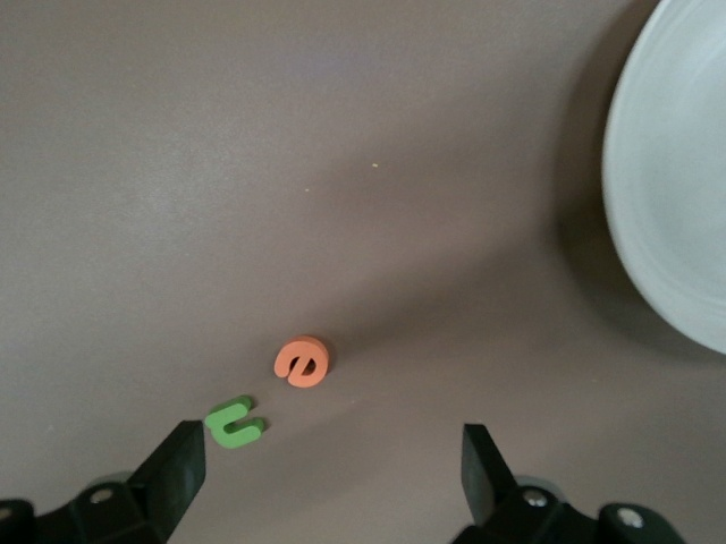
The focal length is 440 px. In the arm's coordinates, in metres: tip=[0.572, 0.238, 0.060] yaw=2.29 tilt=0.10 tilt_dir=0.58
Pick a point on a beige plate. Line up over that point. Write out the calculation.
Beige plate: at (681, 193)
Going straight down, the gripper lands at: (345, 361)
Offset right in the image ≈ 0.158 m
Offset up in the image ≈ 0.085 m
Image right, in the arm's axes = (cos(yaw), sin(yaw)) = (cos(2.29), sin(2.29)) = (-0.659, 0.752)
Image up, in the arm's axes = (-sin(yaw), cos(yaw)) = (-0.752, -0.659)
Move = offset right · image right + offset up · image up = 0.158 · (-0.659, 0.752) + 0.085 · (-0.752, -0.659) = (-0.168, 0.063) m
New position = tip + move = (0.572, 0.238) + (-0.168, 0.063) = (0.404, 0.301) m
Distance to move = √((-0.168)² + 0.063²) = 0.179 m
Lined up before the move (within 0.02 m)? 0.179 ≥ 0.02, so no
